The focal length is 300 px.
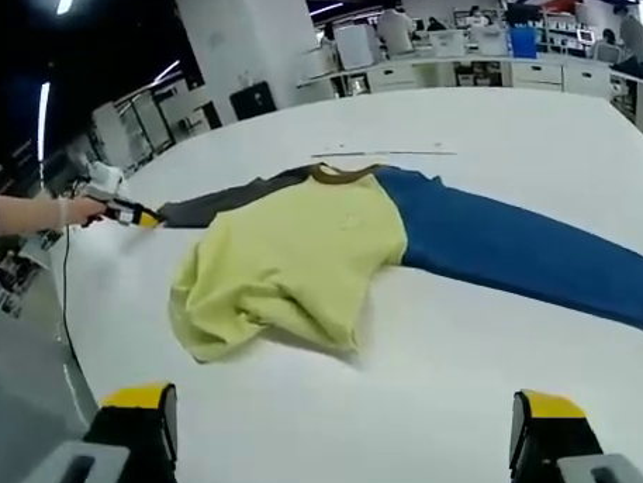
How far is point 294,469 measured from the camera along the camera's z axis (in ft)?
0.490

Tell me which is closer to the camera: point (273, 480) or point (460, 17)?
point (273, 480)

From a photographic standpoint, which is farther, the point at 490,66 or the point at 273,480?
the point at 490,66

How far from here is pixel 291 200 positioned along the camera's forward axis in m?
0.443

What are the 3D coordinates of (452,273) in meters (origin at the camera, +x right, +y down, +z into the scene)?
(0.115, 0.028, 0.242)

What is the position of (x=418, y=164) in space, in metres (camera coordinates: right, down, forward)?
(0.150, -0.122, 0.433)

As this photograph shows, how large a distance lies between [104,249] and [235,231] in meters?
0.485

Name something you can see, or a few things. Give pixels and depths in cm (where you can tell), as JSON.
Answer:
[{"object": "blue sleeve", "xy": [533, 252], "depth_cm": 22.2}, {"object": "yellow-green torso", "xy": [287, 268]}, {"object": "grey sleeve", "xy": [210, 200], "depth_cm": 57.7}]

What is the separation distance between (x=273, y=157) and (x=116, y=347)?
534 mm

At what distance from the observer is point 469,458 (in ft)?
0.401

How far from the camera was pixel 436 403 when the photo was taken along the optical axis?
6.27 inches

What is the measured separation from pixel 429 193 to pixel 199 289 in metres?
0.282

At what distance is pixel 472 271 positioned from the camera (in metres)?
0.233

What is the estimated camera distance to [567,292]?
177 millimetres

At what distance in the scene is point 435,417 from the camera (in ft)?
0.498

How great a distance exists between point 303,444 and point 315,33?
3.790m

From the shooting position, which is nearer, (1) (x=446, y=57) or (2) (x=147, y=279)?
(2) (x=147, y=279)

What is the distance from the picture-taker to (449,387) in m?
0.164
